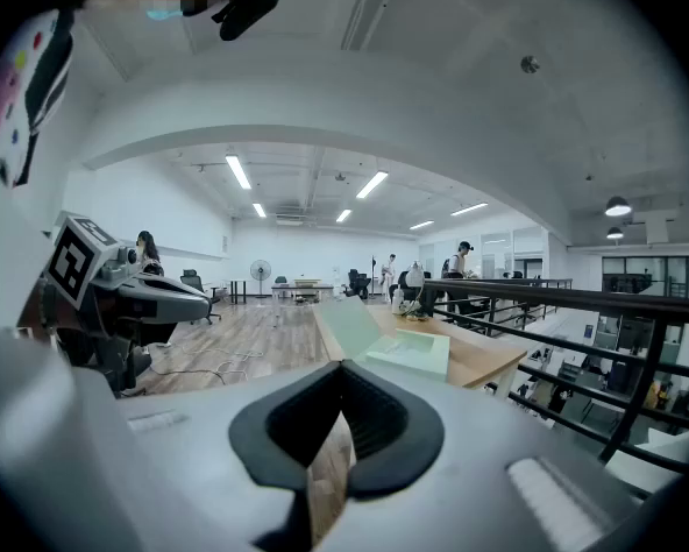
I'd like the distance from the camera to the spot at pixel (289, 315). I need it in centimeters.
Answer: roughly 417.7cm
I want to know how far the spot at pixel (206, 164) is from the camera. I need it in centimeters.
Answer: roughly 252.2cm
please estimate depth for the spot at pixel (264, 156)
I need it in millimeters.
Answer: roughly 2940mm
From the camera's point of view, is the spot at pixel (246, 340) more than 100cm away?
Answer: yes
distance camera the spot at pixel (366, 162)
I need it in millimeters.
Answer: roughly 3641mm
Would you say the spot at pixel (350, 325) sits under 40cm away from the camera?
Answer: no
